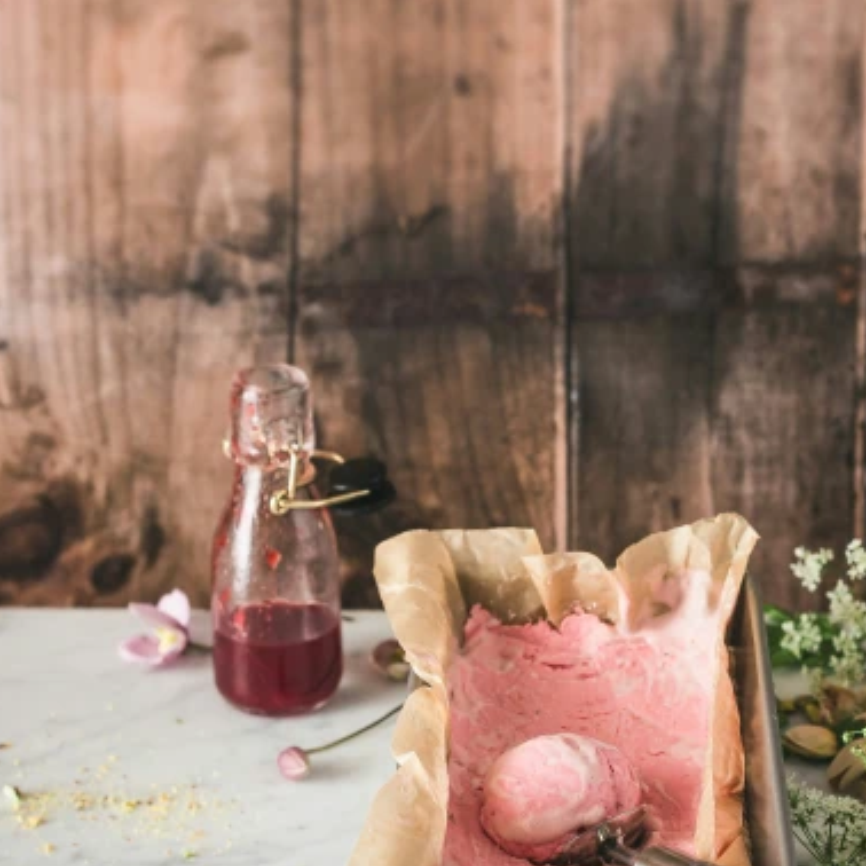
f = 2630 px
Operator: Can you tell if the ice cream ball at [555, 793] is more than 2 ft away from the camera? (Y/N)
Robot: Y
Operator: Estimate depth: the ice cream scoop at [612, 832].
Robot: approx. 3.1 ft
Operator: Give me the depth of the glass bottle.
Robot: approx. 3.6 ft
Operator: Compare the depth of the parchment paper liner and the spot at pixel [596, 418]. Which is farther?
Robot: the spot at pixel [596, 418]
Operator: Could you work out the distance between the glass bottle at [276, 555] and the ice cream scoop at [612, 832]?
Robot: approx. 0.8 ft
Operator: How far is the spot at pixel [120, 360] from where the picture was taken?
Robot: approx. 4.9 ft
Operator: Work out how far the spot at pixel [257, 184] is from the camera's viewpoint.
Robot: approx. 4.8 ft
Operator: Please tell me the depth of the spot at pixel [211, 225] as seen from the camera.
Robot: approx. 4.8 ft
